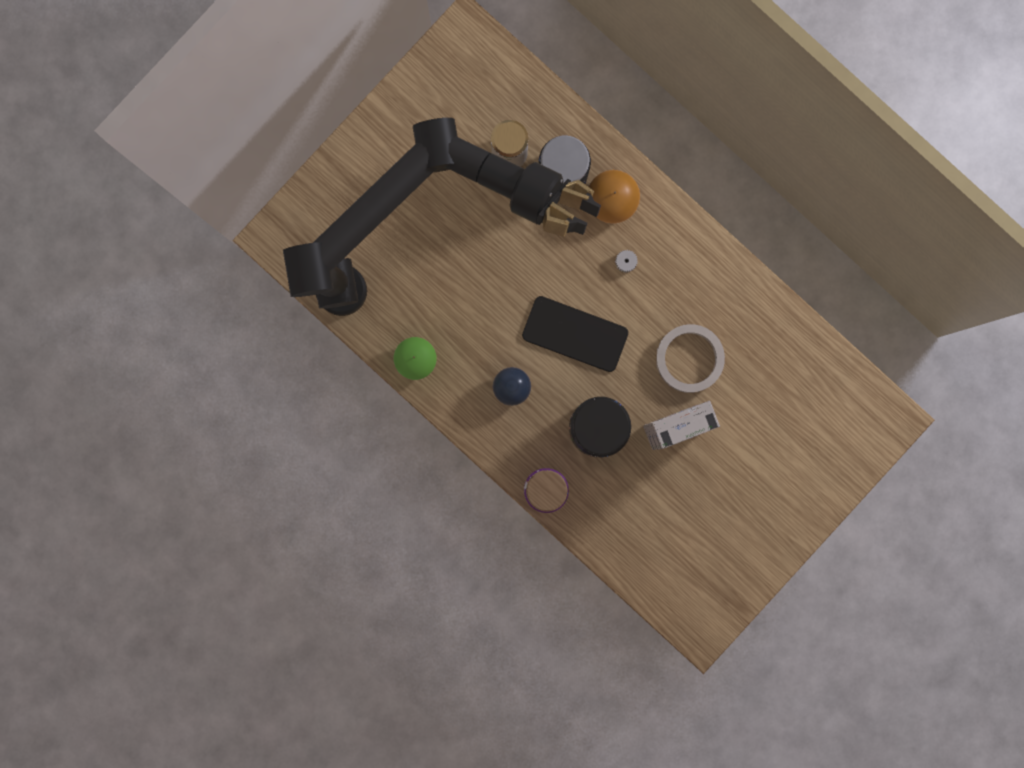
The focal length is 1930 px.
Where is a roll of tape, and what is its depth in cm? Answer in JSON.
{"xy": [712, 342], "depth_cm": 283.2}
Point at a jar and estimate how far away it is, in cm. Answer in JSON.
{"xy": [546, 490], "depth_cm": 273.2}
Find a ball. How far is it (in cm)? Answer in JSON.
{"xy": [511, 386], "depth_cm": 279.6}
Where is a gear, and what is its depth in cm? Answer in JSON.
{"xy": [624, 257], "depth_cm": 284.1}
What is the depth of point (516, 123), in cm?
273.5
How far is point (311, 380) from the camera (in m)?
3.60
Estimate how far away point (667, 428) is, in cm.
266.3
